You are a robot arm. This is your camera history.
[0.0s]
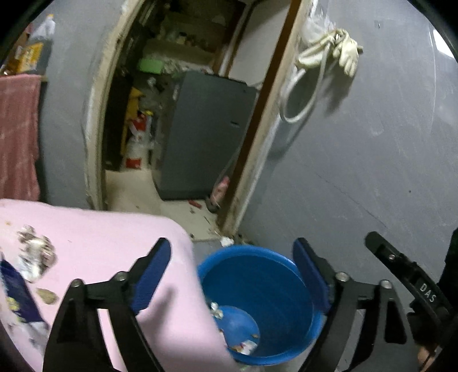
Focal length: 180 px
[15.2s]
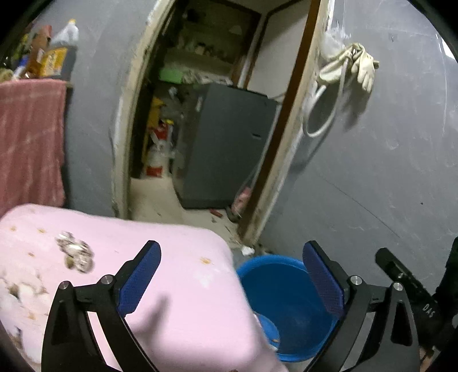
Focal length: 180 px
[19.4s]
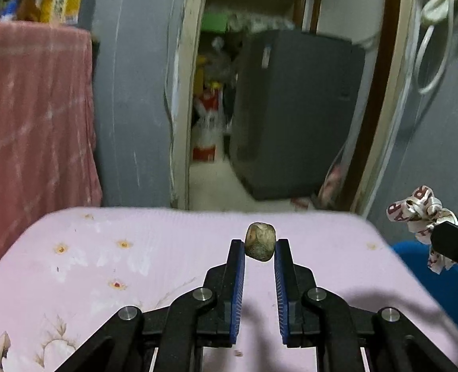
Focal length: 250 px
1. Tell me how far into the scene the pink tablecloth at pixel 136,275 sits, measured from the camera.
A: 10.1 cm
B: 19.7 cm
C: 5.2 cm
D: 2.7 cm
B: 19.7 cm
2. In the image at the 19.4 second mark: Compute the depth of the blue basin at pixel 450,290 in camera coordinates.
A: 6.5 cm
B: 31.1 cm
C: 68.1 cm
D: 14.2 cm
B: 31.1 cm
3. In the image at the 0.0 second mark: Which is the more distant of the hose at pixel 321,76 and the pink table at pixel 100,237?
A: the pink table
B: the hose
B: the hose
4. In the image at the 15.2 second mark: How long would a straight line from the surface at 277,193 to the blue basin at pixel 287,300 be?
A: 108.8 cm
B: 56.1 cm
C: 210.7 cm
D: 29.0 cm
B: 56.1 cm
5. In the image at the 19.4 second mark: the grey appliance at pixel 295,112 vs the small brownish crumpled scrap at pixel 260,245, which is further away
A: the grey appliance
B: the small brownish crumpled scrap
A: the grey appliance
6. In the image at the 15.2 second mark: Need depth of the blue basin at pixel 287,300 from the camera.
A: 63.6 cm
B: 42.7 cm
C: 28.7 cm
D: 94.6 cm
B: 42.7 cm
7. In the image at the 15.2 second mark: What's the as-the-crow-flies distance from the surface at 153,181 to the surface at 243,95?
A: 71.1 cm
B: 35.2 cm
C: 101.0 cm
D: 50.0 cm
C: 101.0 cm
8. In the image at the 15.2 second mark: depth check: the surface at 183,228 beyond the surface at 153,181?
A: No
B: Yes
A: No
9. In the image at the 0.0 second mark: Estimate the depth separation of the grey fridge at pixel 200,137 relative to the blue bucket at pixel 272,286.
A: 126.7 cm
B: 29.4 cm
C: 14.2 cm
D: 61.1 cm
D: 61.1 cm
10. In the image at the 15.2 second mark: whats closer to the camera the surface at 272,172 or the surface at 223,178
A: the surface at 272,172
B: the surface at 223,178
A: the surface at 272,172
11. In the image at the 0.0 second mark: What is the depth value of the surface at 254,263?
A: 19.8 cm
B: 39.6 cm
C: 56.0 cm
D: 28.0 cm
B: 39.6 cm
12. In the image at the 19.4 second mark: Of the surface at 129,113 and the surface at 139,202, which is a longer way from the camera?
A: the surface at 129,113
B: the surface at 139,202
B: the surface at 139,202
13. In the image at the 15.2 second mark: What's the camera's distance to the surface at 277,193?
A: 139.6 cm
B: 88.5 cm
B: 88.5 cm
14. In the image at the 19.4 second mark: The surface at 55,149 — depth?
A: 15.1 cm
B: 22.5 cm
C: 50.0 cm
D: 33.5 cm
D: 33.5 cm
